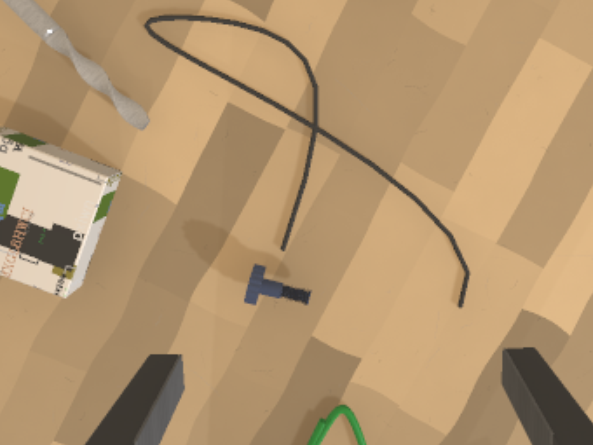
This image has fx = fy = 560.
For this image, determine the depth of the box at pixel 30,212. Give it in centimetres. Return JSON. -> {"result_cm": 34.1}
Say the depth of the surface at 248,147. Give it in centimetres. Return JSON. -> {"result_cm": 34.9}
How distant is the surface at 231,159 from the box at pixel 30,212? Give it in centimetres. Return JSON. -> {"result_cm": 11.7}
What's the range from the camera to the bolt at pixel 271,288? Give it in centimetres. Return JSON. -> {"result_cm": 35.2}
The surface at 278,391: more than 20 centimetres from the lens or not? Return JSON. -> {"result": true}
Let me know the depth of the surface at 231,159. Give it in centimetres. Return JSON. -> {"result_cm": 35.2}
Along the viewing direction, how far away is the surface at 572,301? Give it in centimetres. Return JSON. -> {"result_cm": 36.1}
